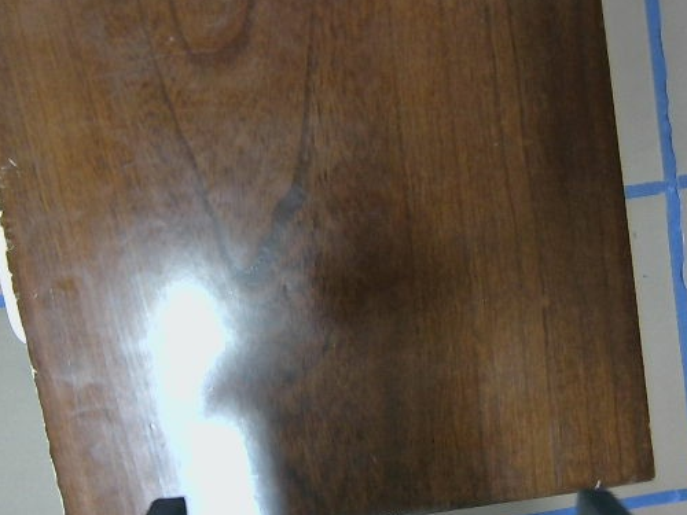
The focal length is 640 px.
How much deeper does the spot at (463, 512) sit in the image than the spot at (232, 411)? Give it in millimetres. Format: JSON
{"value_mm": 200}
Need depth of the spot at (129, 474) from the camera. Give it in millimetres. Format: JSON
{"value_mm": 303}
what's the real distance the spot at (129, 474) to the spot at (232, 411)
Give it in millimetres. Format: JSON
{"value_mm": 60}
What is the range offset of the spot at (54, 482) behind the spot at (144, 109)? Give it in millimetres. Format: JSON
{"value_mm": 208}
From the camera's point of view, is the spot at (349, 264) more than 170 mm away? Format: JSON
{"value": true}
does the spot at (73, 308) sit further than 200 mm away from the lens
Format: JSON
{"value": true}
